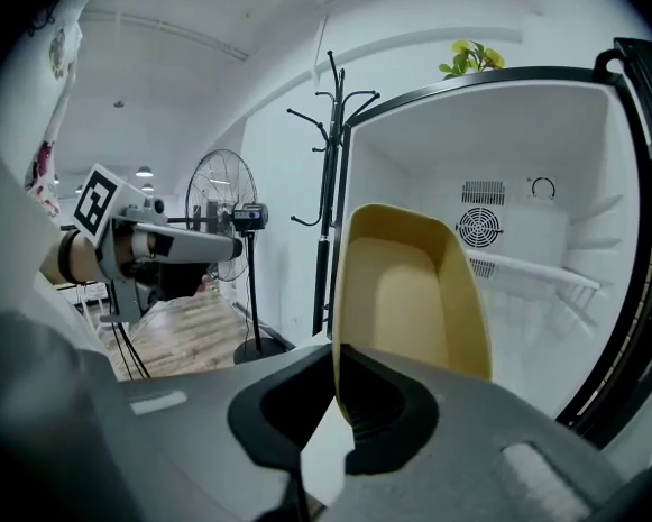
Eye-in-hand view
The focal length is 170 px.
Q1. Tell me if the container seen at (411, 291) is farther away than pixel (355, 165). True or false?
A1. false

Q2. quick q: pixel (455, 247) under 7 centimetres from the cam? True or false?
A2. false

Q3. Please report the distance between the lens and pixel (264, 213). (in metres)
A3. 0.930 metres

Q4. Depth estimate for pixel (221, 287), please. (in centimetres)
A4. 214.3 centimetres

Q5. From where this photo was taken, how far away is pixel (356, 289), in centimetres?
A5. 14.5 centimetres

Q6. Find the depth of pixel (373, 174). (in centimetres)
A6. 30.6 centimetres

